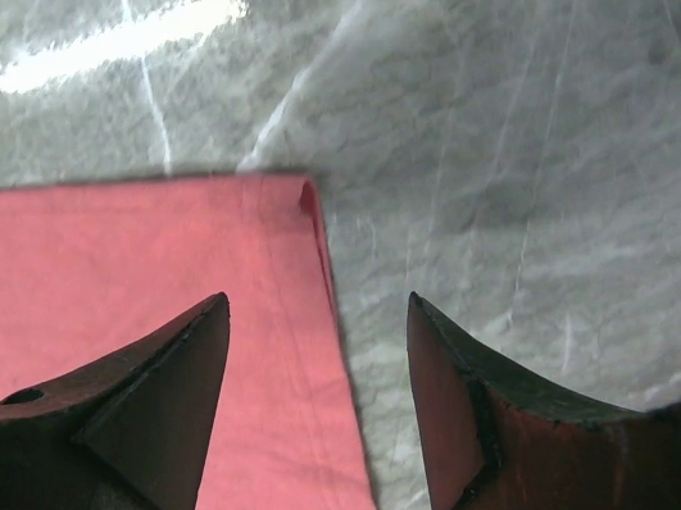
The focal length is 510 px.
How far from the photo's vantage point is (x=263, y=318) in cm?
19.1

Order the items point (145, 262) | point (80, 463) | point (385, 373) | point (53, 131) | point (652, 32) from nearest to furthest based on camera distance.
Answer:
point (80, 463), point (652, 32), point (53, 131), point (145, 262), point (385, 373)

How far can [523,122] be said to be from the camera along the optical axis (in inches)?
5.95

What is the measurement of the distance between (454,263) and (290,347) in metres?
0.07

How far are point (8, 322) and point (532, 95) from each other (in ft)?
0.69

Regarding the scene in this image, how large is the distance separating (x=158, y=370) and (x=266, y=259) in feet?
0.29

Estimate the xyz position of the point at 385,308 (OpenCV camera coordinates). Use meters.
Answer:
(0.017, 0.020, 0.187)

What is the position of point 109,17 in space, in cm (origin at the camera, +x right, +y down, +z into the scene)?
(-6.6, -6.8, 14.1)

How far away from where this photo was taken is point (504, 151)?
0.512 feet

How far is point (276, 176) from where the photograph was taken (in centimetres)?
16.3

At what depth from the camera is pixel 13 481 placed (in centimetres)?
5.4

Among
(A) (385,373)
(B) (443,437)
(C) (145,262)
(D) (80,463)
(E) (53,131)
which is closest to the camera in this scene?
(D) (80,463)

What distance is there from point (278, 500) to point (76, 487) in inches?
8.01

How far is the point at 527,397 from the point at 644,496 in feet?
0.12

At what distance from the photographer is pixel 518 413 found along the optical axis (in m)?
0.07

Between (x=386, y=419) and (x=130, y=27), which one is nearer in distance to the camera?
(x=130, y=27)

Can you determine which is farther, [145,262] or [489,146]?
[145,262]

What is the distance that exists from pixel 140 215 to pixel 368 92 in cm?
8.8

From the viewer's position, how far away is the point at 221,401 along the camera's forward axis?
0.21 m

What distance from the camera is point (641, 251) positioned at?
17.1 centimetres

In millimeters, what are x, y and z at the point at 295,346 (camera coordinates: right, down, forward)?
(-18, 36, 198)

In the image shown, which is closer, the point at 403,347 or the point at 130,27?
the point at 130,27

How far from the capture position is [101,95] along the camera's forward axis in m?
0.15
